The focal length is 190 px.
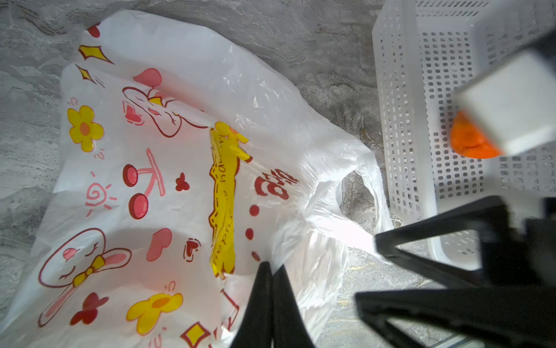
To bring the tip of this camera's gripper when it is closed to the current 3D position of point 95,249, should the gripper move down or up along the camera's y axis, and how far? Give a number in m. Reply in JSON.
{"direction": "down", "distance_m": 0.031}

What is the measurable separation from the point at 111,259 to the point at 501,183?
1.848 ft

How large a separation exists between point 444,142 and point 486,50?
0.547ft

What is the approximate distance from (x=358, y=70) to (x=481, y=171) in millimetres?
269

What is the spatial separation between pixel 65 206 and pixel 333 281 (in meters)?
0.326

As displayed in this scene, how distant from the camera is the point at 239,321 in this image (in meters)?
0.141

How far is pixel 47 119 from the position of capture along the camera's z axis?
0.238 metres

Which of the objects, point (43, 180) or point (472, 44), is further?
point (472, 44)

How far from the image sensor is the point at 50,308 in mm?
170

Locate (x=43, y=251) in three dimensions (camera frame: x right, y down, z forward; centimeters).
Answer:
(-22.2, 7.9, 18.7)

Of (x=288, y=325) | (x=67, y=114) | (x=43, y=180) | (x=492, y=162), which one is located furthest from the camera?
(x=492, y=162)

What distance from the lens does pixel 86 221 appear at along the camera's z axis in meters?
0.204

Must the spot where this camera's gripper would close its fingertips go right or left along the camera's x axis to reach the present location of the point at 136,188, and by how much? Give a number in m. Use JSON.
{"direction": "left", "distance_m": 0.153}

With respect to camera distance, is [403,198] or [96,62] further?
[403,198]

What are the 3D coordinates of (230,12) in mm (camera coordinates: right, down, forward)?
(-60, -198, 271)

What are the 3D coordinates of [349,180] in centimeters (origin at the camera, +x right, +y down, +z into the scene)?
(11.5, 2.2, 29.3)

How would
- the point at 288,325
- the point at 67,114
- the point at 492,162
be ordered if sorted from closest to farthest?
1. the point at 288,325
2. the point at 67,114
3. the point at 492,162

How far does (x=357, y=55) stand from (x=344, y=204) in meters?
0.214

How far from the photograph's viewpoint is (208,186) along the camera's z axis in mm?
224

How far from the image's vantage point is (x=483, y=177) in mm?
327

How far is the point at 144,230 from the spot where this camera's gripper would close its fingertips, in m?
0.189

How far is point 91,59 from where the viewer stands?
0.216 m

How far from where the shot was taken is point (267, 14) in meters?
0.278

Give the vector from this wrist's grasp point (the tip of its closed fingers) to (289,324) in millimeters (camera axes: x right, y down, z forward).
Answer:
(5, -4, -35)

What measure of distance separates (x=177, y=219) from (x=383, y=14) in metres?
0.376

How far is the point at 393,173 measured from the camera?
11.24 inches

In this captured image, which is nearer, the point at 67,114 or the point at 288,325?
the point at 288,325
